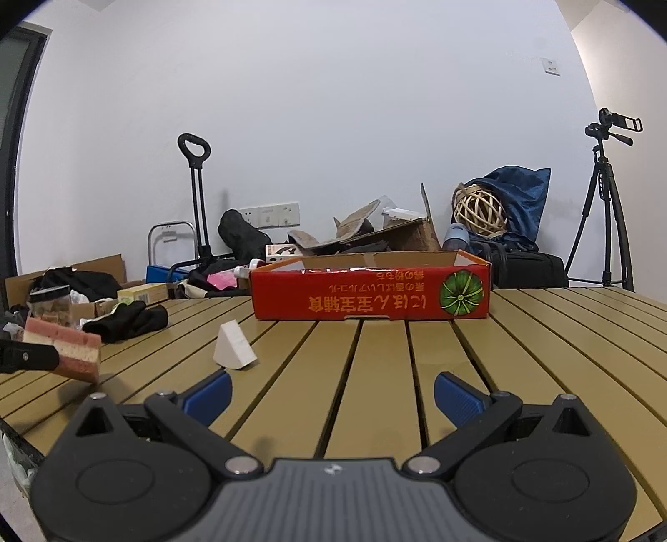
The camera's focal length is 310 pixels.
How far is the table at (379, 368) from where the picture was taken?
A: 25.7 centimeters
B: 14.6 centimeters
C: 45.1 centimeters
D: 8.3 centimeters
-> A
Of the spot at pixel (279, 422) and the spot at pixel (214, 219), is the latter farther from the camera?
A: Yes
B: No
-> A
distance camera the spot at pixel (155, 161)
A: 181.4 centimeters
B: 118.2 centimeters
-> B
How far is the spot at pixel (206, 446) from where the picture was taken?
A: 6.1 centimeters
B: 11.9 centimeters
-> A
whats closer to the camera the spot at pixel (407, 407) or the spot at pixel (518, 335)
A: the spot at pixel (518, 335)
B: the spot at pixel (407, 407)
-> B
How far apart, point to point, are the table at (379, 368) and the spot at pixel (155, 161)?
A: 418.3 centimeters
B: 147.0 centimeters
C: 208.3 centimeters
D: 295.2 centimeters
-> B
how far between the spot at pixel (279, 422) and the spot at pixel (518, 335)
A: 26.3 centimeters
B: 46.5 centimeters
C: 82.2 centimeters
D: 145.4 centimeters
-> A
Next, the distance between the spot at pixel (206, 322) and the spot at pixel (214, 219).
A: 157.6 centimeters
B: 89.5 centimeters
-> B
